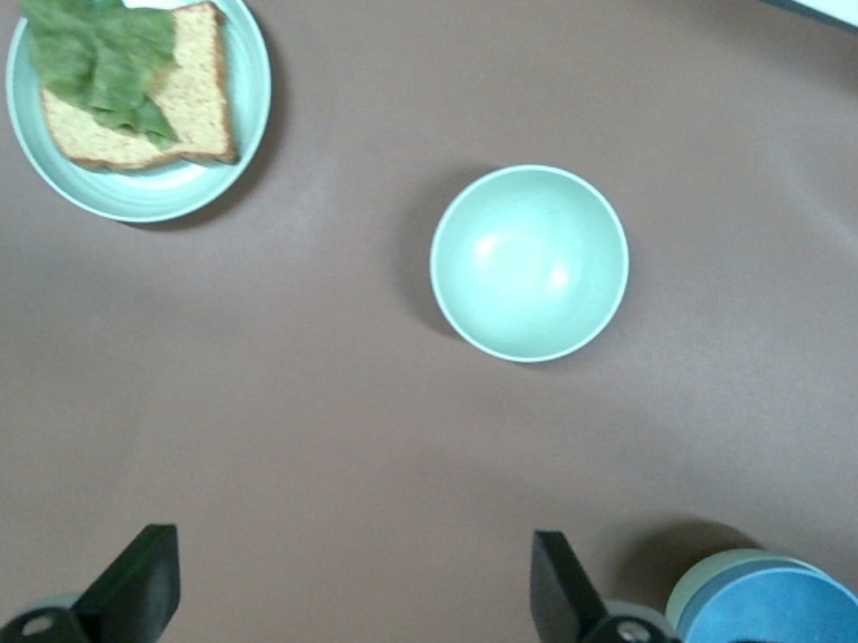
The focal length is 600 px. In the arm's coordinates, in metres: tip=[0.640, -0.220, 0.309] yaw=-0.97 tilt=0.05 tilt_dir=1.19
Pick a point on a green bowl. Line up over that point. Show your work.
Green bowl: at (689, 586)
Spot straight below the gripper: (393, 395)
Gap right in the picture ~ 0.218 m
Gap up in the picture ~ -0.140 m
Picture right, in the arm's axes = (cos(yaw), sin(yaw)) = (cos(-0.97), sin(-0.97)) = (0.565, -0.825)
Picture up, in the arm's axes = (-sin(yaw), cos(yaw)) = (0.825, 0.565)
Move = gap right * picture right + gap up * picture up = 0.218 * (0.565, -0.825) + (-0.140) * (0.825, 0.565) = (0.008, -0.259) m
Target = tip + move = (0.640, -0.220) + (0.008, -0.259) = (0.648, -0.479) m
Distance to move = sqrt(0.008**2 + (-0.259)**2) = 0.259 m
Lined up before moving (within 0.02 m)? 0.259 >= 0.02, so no
